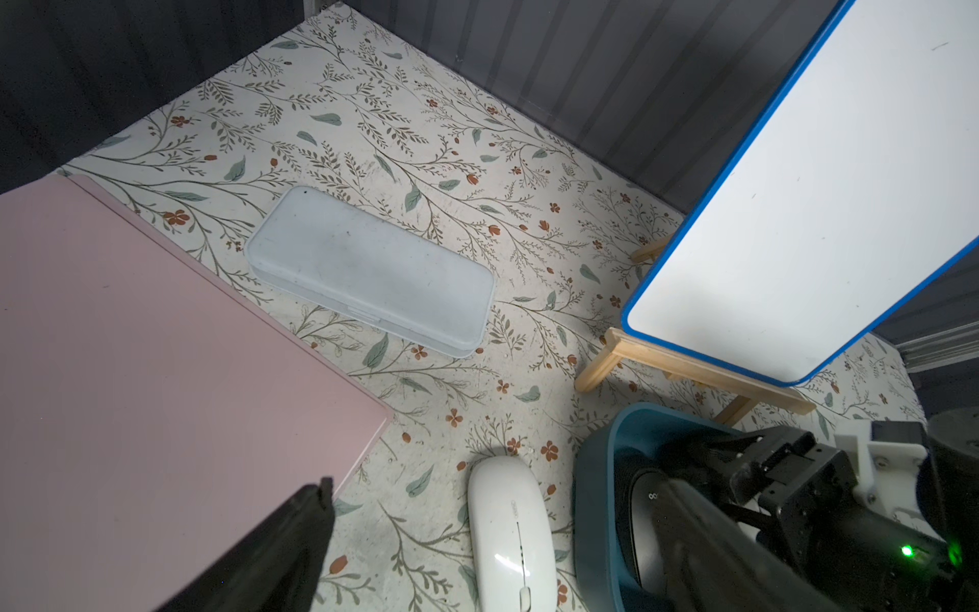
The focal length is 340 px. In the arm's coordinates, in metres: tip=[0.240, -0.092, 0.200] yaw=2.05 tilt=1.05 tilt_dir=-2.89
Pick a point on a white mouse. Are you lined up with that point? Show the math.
White mouse: pixel (508, 513)
Going straight down, the gripper lands at: (393, 514)
Error right in the image ≈ 0.077 m
Error up in the image ≈ 0.001 m
Image right, in the arm's axes = (cos(yaw), sin(yaw)) = (cos(2.05), sin(2.05)) = (-0.461, 0.887)
Image up, in the arm's axes = (-sin(yaw), cos(yaw)) = (-0.887, -0.461)
Move = error right · image right + error up · image up = 0.077 · (-0.461, 0.887) + 0.001 · (-0.887, -0.461) = (-0.036, 0.068) m
Target = tip + move = (0.240, -0.092) + (-0.036, 0.068) = (0.204, -0.024) m
Length of the move = √((-0.036)² + 0.068²) = 0.077 m
Lined up (within 0.02 m)? 0.077 ≥ 0.02, so no
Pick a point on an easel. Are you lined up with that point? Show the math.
Easel: pixel (623, 347)
Going straight down, the gripper lands at: (393, 514)
Error right in the image ≈ 0.159 m
Error up in the image ≈ 0.111 m
Image right, in the arm's axes = (cos(yaw), sin(yaw)) = (cos(2.05), sin(2.05)) = (-0.461, 0.887)
Image up, in the arm's axes = (-sin(yaw), cos(yaw)) = (-0.887, -0.461)
Move = error right · image right + error up · image up = 0.159 · (-0.461, 0.887) + 0.111 · (-0.887, -0.461) = (-0.172, 0.090) m
Target = tip + move = (0.240, -0.092) + (-0.172, 0.090) = (0.068, -0.002) m
Length of the move = √((-0.172)² + 0.090²) = 0.194 m
Lined up (within 0.02 m)? 0.194 ≥ 0.02, so no
